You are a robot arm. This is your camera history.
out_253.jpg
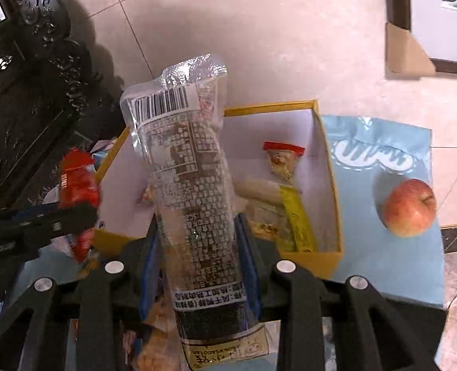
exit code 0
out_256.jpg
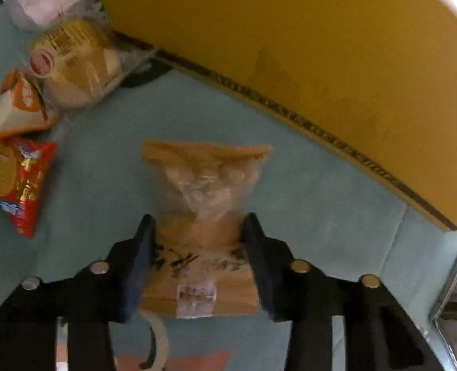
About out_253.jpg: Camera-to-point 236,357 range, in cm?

9.3

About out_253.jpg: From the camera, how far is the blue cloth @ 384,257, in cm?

27.6

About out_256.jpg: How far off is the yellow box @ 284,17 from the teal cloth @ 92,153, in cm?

12.9

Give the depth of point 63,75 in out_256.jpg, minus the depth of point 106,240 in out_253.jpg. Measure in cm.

-16.2

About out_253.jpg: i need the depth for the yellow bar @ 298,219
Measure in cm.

31.1

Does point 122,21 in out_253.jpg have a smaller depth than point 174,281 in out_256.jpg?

No.

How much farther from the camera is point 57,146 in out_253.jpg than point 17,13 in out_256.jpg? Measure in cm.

33.4

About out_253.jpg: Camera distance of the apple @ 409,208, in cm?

24.2

